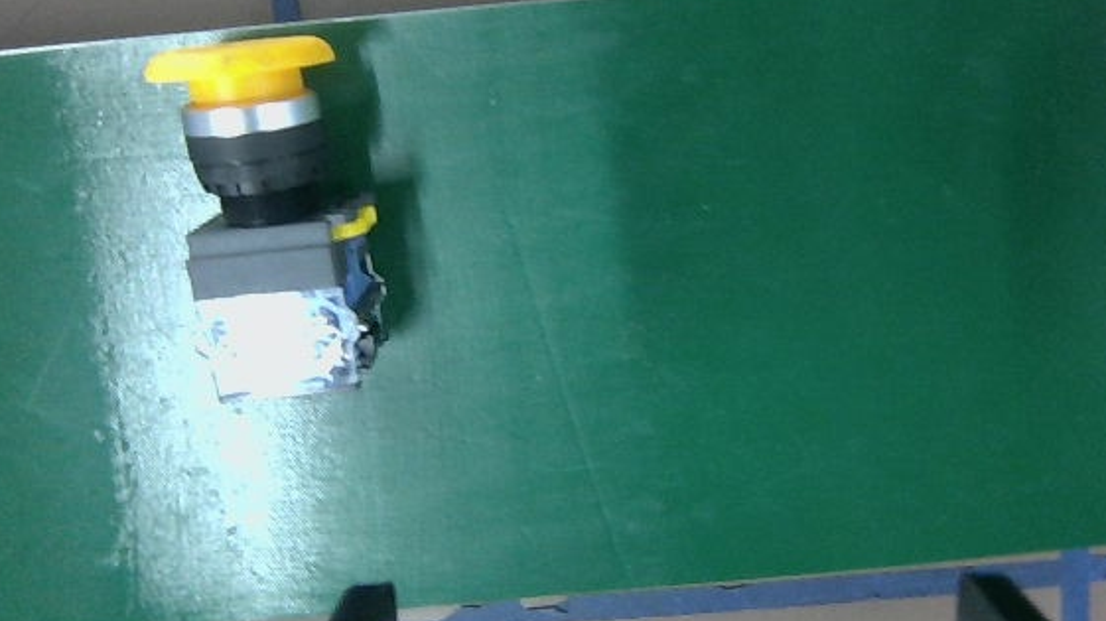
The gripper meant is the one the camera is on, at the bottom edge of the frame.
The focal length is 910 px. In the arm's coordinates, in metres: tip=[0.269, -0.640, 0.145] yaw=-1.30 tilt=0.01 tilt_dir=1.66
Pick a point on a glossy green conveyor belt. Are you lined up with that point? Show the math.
Glossy green conveyor belt: pixel (821, 275)
Spot straight below the gripper: (656, 472)
Error right in the picture ≈ 0.041 m
Error up in the picture ≈ 0.050 m
Picture right, in the arm's axes = (cos(yaw), sin(yaw)) = (cos(-1.30), sin(-1.30)) = (0.267, -0.964)
Picture up, in the arm's axes = (-sin(yaw), cos(yaw)) = (0.964, 0.267)
Move = error right * picture right + error up * picture up = 0.041 * (0.267, -0.964) + 0.050 * (0.964, 0.267) = (0.059, -0.026) m
Goal = tip + move = (0.269, -0.640) + (0.059, -0.026) = (0.328, -0.666) m
Distance to move = sqrt(0.059^2 + (-0.026)^2) = 0.064 m
Lined up (within 0.02 m)? 0.064 >= 0.02, so no
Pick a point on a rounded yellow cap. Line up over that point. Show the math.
Rounded yellow cap: pixel (251, 69)
Spot straight below the gripper: (656, 472)
Error right in the picture ≈ -0.091 m
Error up in the picture ≈ 0.100 m
Picture right, in the arm's axes = (cos(yaw), sin(yaw)) = (cos(-1.30), sin(-1.30)) = (0.267, -0.964)
Picture up, in the arm's axes = (-sin(yaw), cos(yaw)) = (0.964, 0.267)
Move = error right * picture right + error up * picture up = -0.091 * (0.267, -0.964) + 0.100 * (0.964, 0.267) = (0.072, 0.114) m
Goal = tip + move = (0.269, -0.640) + (0.072, 0.114) = (0.341, -0.526) m
Distance to move = sqrt(0.072^2 + 0.114^2) = 0.135 m
Lined up already (within 0.02 m)? 0.135 >= 0.02, so no
